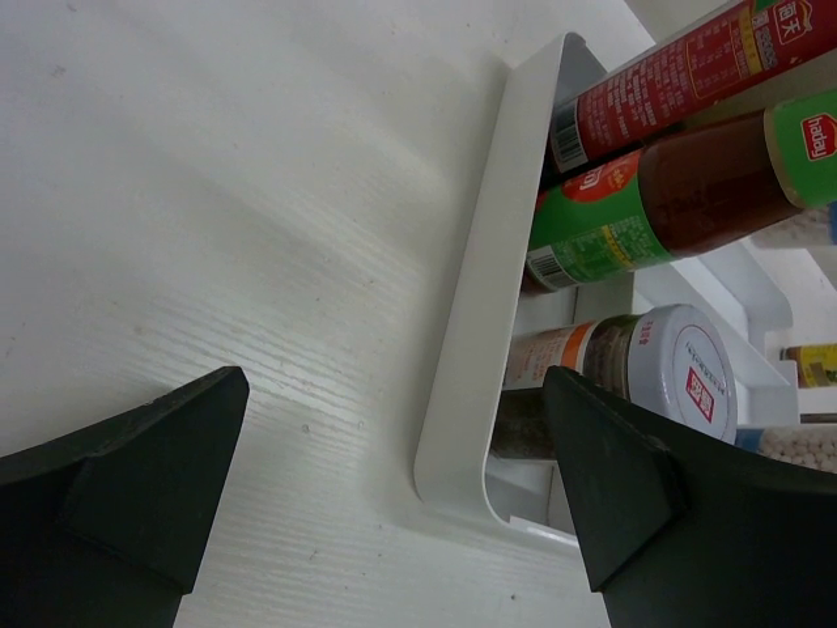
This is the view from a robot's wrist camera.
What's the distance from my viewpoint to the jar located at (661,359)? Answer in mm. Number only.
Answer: 172
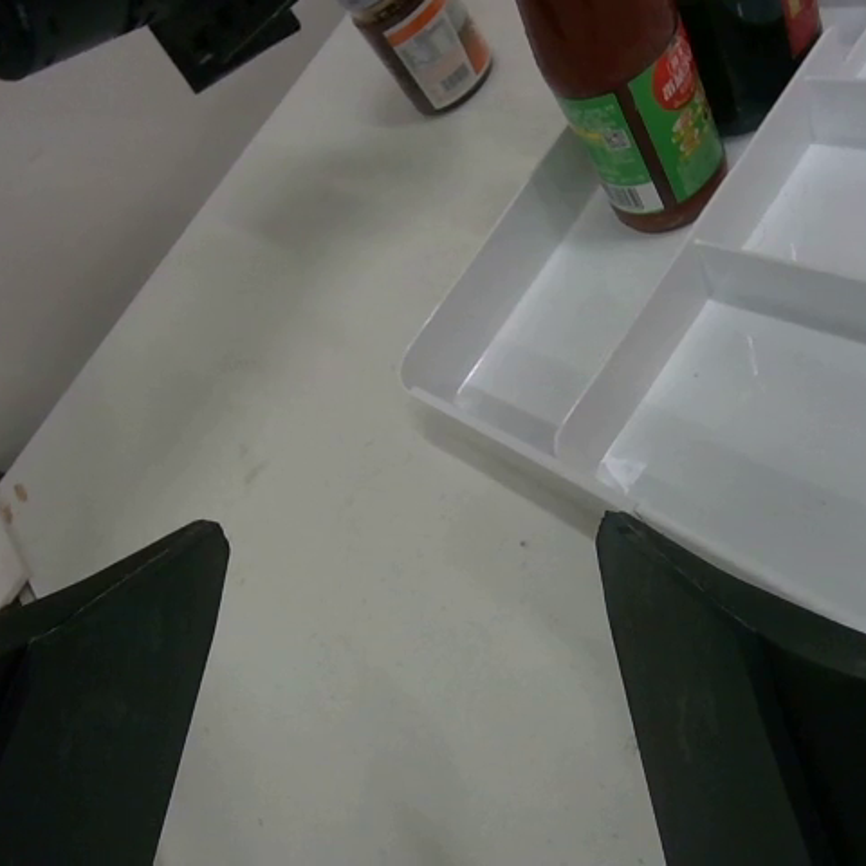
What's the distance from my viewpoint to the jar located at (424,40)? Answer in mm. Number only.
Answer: 422
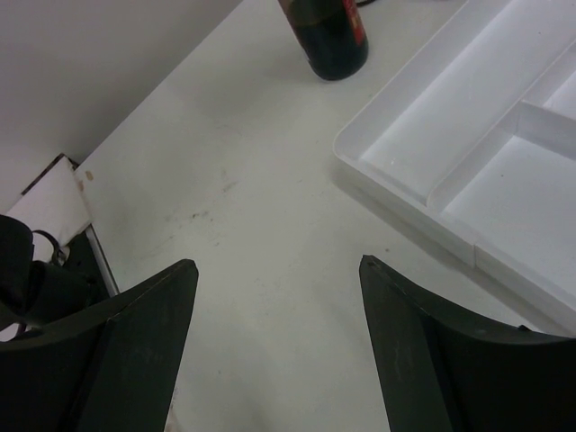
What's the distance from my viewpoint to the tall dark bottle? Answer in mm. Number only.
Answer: 327
